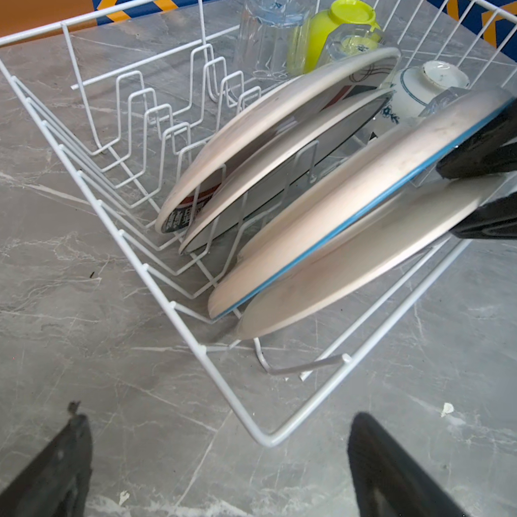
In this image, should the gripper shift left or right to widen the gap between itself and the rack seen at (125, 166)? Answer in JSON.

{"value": "right"}

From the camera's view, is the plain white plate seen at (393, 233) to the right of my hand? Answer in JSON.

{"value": true}

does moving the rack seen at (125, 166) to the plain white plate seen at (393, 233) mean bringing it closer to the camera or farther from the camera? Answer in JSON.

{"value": "closer"}

